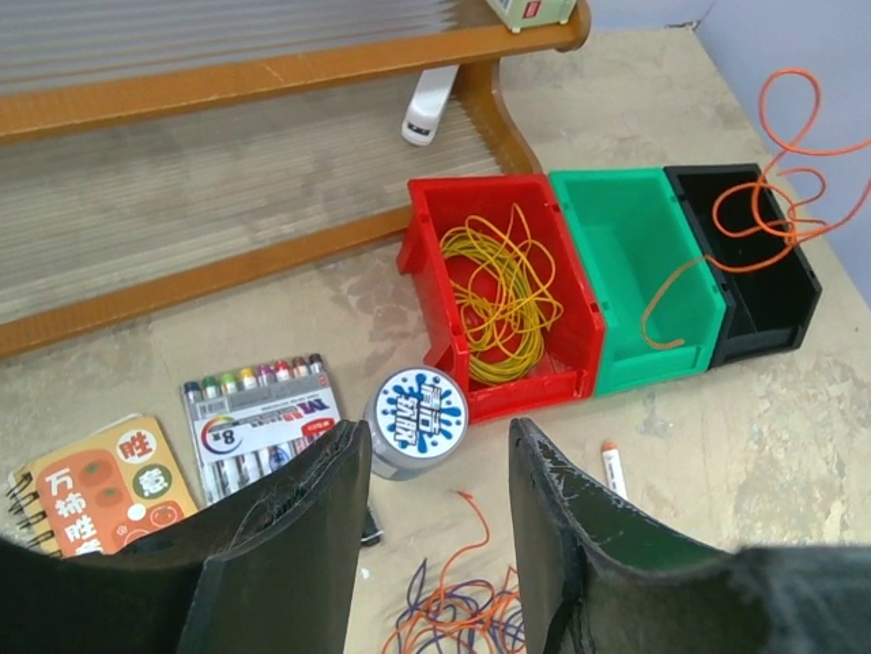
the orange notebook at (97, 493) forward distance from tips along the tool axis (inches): 3
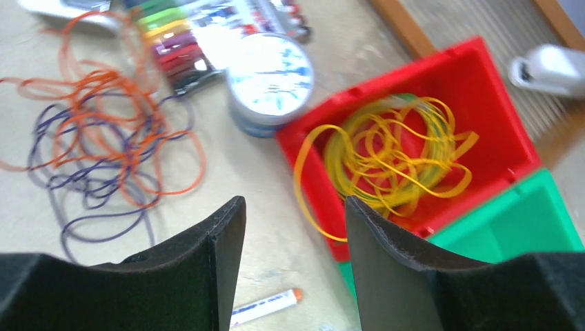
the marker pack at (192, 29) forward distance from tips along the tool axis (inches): 7
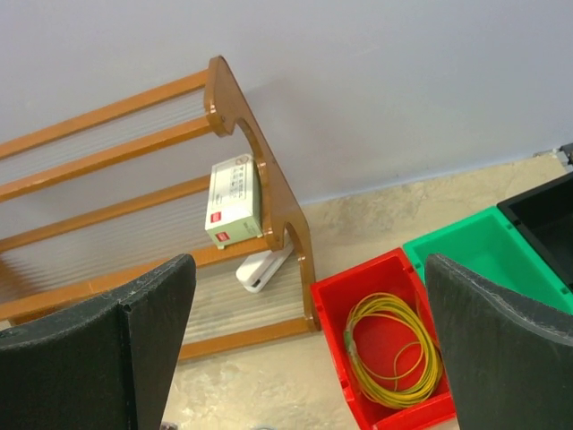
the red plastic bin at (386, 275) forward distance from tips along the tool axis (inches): 6
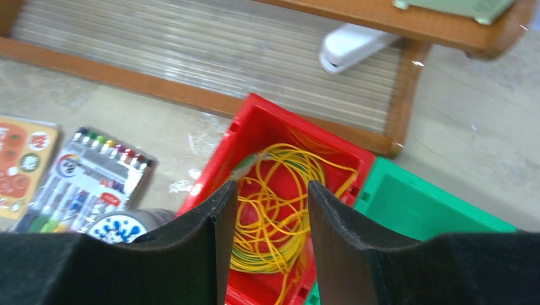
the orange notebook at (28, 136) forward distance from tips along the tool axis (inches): 5
